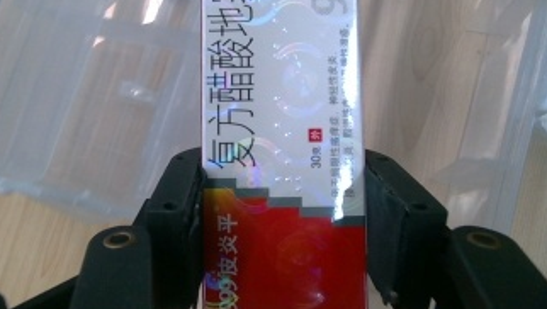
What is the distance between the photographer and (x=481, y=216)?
27.1 centimetres

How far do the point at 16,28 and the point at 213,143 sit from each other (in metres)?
0.433

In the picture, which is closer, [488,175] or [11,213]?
[488,175]

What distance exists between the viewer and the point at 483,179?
275mm

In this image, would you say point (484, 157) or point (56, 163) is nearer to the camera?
point (484, 157)

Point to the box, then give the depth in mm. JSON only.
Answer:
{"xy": [286, 148], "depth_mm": 93}

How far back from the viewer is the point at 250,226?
0.298 feet

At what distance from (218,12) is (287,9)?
0.71 inches

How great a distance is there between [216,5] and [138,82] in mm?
280

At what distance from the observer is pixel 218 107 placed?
93 mm

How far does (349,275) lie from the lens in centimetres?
9.2

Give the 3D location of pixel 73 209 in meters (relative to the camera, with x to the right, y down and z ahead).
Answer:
(-0.190, 0.053, 0.334)

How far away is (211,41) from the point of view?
94 mm

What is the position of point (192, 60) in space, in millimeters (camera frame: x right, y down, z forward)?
(-76, -88, 340)

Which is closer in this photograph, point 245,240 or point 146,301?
point 146,301

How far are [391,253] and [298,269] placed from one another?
0.023 meters

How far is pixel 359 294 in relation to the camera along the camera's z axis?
0.092 m

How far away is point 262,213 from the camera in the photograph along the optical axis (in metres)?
0.091

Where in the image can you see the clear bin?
(51,106)
